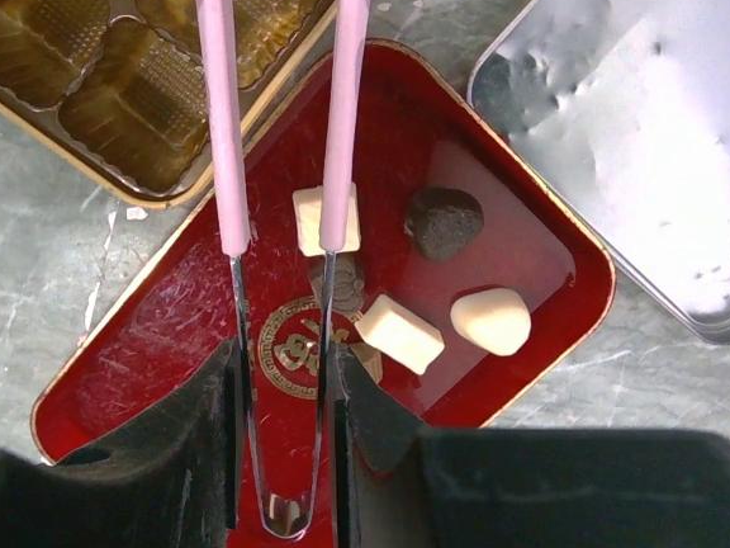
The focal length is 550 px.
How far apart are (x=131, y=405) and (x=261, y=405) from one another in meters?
0.064

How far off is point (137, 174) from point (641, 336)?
24.9 centimetres

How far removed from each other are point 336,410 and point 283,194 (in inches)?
5.92

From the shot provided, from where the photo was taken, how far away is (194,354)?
253 millimetres

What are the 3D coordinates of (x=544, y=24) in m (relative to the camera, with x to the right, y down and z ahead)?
(0.069, -0.097, 0.223)

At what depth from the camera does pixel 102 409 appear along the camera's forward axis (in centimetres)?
25.6

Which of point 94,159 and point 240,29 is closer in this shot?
point 94,159

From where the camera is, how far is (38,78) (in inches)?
6.74

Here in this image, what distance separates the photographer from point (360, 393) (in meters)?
0.103

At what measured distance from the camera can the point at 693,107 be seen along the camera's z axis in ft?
0.805

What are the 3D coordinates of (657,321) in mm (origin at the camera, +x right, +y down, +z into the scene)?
(144, 24, 286)

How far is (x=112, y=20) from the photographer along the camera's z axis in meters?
0.170

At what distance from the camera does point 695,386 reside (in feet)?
0.994

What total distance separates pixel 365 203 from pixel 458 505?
207 mm

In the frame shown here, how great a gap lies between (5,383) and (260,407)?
12.3 cm

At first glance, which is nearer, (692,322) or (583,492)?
(583,492)

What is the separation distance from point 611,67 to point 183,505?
23.4 centimetres

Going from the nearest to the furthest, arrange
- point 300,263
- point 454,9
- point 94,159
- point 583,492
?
point 583,492, point 94,159, point 454,9, point 300,263

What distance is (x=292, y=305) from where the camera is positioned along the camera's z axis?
9.86 inches

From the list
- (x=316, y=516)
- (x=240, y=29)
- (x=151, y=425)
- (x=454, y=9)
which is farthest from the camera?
(x=316, y=516)

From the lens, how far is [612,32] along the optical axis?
22.8 cm

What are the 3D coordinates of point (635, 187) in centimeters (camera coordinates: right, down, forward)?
(11.8, -3.8, 25.3)

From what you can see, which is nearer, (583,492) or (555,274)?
(583,492)
